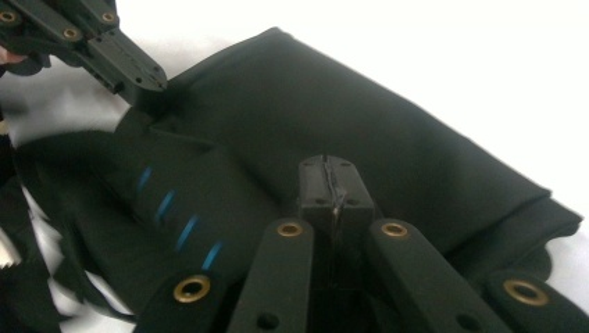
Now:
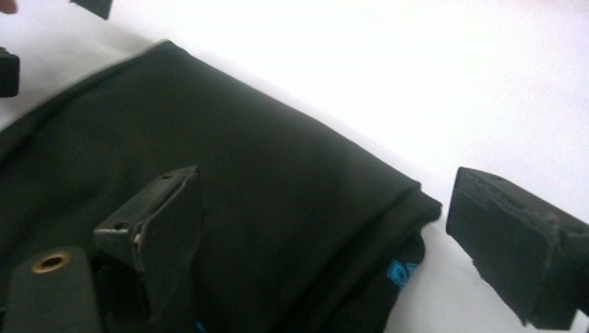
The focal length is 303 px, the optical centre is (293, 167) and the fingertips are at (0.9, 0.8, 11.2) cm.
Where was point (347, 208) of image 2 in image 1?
[457, 208]
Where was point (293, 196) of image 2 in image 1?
[394, 189]
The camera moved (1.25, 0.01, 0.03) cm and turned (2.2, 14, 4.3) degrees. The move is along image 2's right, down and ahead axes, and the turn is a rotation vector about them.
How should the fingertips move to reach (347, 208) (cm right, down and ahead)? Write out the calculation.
Same point in image 1: (457, 208)
Lens distortion: small
Without the rotation = (457, 208) rotated by (-2.2, -14, -4.3) degrees = (374, 207)
Disparity in x = 374 − 347 = 27 px
Pixels from centre = 374 − 293 = 81 px
Depth = (focal length × move right − pixels from centre × move ahead) / disparity = (303 × 1.25 − 81 × 0.03) / 27 = (378.75 − 2.43) / 27 = 376.32 / 27 = 13.9 cm
Right of the camera = (x − centre x) × depth / focal length = (347 − 293) × 13.9 / 303 = 2.5 cm
Down from the camera = (y − centre y) × depth / focal length = (208 − 167) × 13.9 / 303 = 1.9 cm
From the fingertips = (right, down, depth) − fingertips = (2.5, 1.9, 13.9) − (0.9, 0.8, 11.2) = (1.6, 1.1, 2.7) cm
Between the fingers? no
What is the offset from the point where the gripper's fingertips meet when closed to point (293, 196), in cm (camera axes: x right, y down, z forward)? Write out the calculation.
Same point in image 1: (394, 189)
Lens distortion: small
Without the rotation = (394, 189) rotated by (-2.2, -14, -4.3) degrees = (318, 195)
Disparity in x = 318 − 293 = 25 px
Pixels from centre = 318 − 293 = 25 px
Depth = (focal length × move right − pixels from centre × move ahead) / disparity = (303 × 1.25 − 25 × 0.03) / 25 = (378.75 − 0.75) / 25 = 378 / 25 = 15.1 cm
Right of the camera = (x − centre x) × depth / focal length = (293 − 293) × 15.1 / 303 = 0.0 cm
Down from the camera = (y − centre y) × depth / focal length = (196 − 167) × 15.1 / 303 = 1.4 cm
From the fingertips = (right, down, depth) − fingertips = (0.0, 1.4, 15.1) − (0.9, 0.8, 11.2) = (-0.9, 0.6, 3.9) cm
Between the fingers? no
